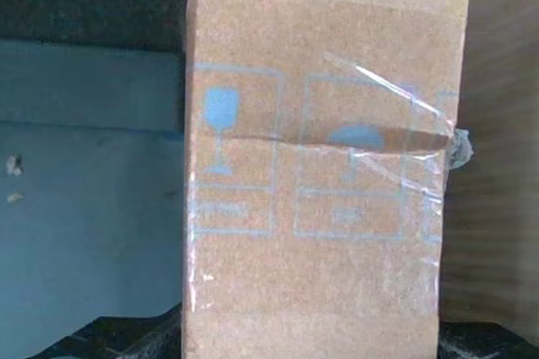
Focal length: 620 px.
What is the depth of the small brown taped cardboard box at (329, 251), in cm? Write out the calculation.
True size ≈ 4.9 cm
Edge pixels: (187, 246), (438, 256)
Size in pixels = sqrt((438 - 187)^2 + (256 - 246)^2) = 251 px
Depth = focal length * true size / size in pixels = 620 * 4.9 / 251 = 12.1 cm
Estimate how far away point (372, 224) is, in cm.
12.0
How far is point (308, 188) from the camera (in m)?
0.118
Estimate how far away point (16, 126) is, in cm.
33.2
